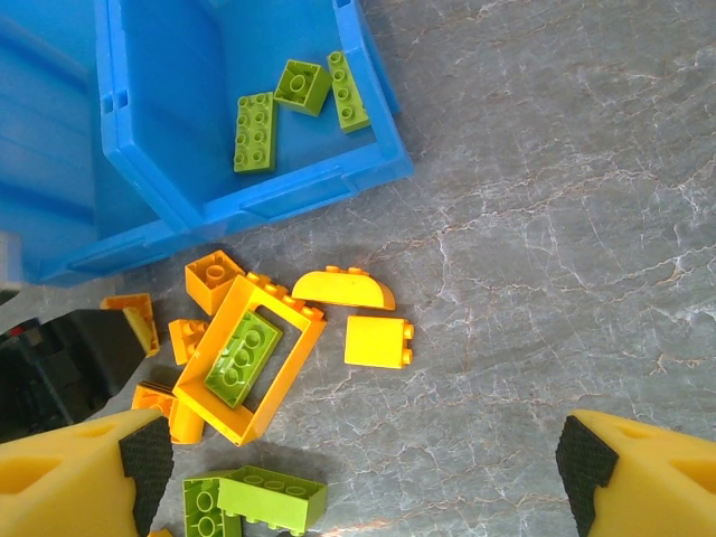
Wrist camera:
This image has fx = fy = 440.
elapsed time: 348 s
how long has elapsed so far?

348 seconds

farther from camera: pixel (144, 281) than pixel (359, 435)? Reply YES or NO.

YES

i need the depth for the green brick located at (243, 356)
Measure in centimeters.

32 cm

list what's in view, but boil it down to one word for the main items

Bricks

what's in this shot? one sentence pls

Green and orange toy bricks lie on a grey, veined surface next to a blue container with more green bricks inside, with yellow and black gripper fingers at the bottom edge.

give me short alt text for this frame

Toy bricks being sorted by colour near a blue bin.

